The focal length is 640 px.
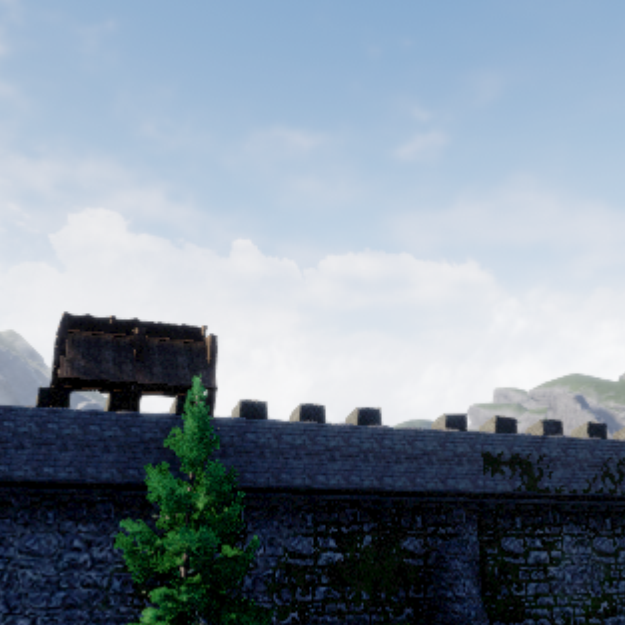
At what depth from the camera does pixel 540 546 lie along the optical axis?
99.3ft

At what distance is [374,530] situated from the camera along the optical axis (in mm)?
26981

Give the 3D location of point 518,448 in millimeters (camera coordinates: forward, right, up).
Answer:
(30124, 8765, -5990)

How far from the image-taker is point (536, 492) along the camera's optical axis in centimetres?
3009

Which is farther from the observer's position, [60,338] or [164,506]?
[60,338]

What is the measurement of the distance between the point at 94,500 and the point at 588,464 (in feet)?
72.9

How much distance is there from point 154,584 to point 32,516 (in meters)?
5.09

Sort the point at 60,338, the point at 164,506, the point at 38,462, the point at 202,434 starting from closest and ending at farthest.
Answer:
the point at 164,506
the point at 202,434
the point at 38,462
the point at 60,338

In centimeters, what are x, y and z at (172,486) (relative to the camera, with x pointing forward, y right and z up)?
(1564, -356, -433)

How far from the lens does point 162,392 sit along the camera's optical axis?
27918 mm

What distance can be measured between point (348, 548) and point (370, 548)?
99cm

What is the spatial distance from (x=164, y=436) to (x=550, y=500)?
1775 centimetres

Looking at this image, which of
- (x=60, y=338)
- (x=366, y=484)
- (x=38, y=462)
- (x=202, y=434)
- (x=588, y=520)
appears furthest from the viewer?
(x=588, y=520)

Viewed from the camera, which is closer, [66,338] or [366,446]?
[66,338]

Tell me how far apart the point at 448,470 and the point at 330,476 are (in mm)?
5493

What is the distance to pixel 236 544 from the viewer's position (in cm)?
2441

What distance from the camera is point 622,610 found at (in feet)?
103

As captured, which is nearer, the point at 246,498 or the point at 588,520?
the point at 246,498

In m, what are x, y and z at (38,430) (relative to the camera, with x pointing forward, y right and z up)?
(21.54, -9.78, -4.20)

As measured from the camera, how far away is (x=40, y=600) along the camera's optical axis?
2111cm

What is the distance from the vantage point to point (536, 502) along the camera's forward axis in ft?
98.6

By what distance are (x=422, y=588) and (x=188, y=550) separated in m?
15.3

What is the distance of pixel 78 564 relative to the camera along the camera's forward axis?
21839 millimetres
